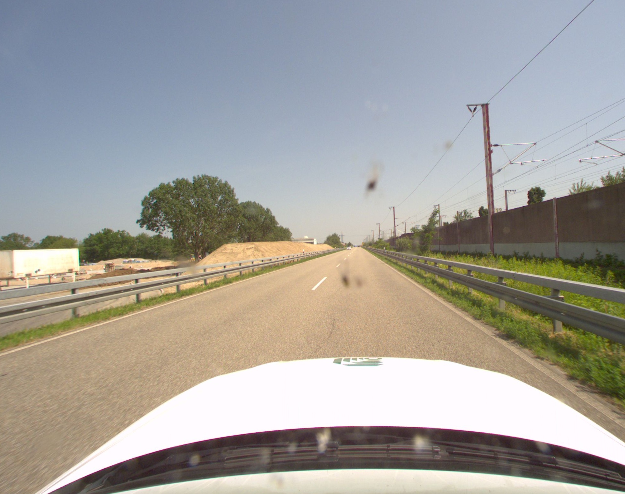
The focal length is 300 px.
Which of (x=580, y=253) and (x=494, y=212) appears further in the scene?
(x=494, y=212)

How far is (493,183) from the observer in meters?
20.8

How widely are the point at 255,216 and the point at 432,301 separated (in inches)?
2218

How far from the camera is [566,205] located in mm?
12880

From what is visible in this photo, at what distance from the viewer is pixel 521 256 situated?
53.9 feet

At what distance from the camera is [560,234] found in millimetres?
13468

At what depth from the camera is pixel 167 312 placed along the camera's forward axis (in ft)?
26.1

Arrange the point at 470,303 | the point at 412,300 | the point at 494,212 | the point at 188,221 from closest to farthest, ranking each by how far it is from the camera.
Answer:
the point at 470,303 < the point at 412,300 < the point at 494,212 < the point at 188,221

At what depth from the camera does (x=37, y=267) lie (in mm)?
37210

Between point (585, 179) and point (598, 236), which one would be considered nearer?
point (598, 236)

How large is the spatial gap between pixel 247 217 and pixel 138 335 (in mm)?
56363

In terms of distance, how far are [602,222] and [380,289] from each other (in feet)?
32.1

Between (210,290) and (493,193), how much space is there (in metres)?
20.2

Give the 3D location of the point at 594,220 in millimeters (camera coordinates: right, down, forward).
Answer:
(11962, -1091, 11236)

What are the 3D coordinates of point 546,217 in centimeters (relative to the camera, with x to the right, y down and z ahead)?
(1248, -153, 1443)

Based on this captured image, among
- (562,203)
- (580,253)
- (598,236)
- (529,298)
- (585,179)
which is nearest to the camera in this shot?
(529,298)

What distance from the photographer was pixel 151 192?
38.0 metres

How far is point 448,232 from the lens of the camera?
3165 cm

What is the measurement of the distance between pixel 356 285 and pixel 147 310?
662cm

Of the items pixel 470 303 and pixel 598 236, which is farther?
pixel 598 236

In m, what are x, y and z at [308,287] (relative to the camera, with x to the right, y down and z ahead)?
(-0.10, 1.49, 11.23)

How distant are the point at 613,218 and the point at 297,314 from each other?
12.8 metres

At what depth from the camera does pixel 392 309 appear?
22.7 feet
